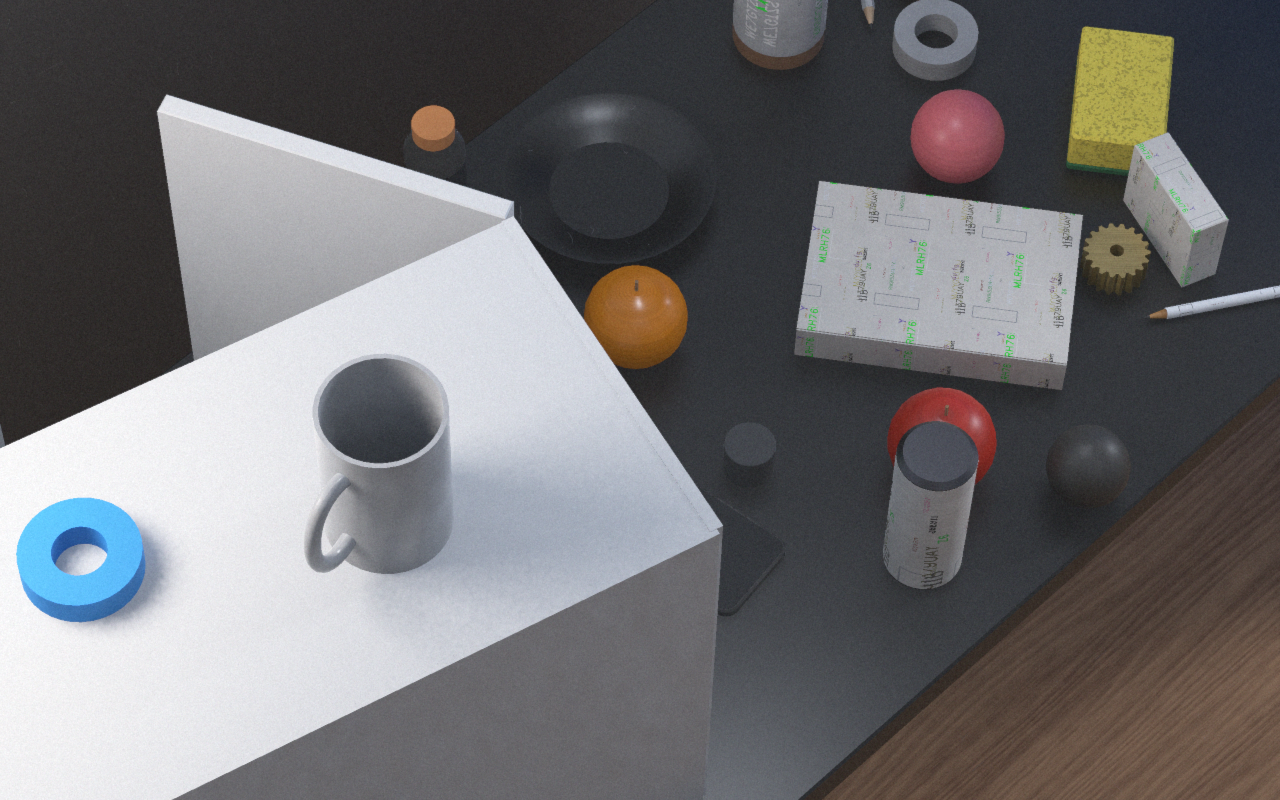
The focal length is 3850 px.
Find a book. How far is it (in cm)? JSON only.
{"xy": [939, 285], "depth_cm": 266.9}
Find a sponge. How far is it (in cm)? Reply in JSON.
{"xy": [1118, 97], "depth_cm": 275.2}
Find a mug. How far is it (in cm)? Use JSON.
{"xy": [381, 497], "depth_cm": 211.5}
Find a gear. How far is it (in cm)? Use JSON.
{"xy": [1115, 259], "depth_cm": 269.5}
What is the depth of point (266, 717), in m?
2.133
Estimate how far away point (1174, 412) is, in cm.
265.3
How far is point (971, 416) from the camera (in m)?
2.572
